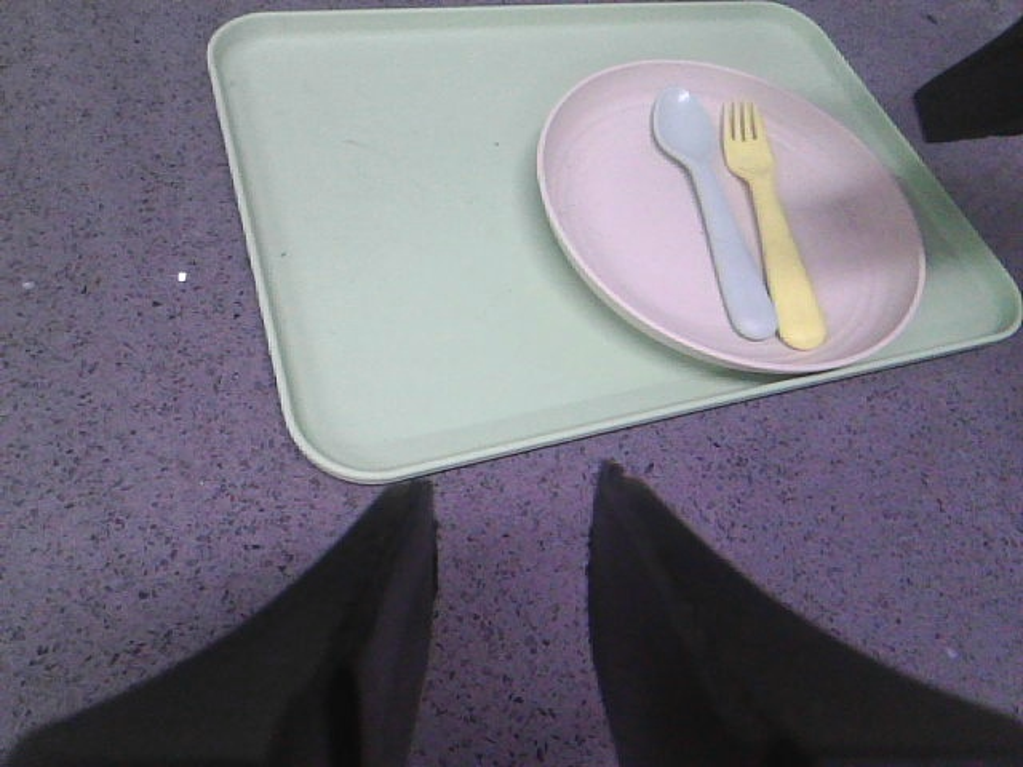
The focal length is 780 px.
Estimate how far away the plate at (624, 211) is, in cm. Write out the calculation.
Actual size ≈ 19.7 cm
Edge pixels: (542, 131), (917, 306)
Apparent size = √((917 − 542)² + (306 − 131)²) = 414 px
Depth = focal length × actual size ÷ apparent size = 780 × 19.7 ÷ 414 = 37.1 cm
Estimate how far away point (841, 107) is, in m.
0.494
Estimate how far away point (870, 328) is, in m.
0.373
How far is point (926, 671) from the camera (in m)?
0.309
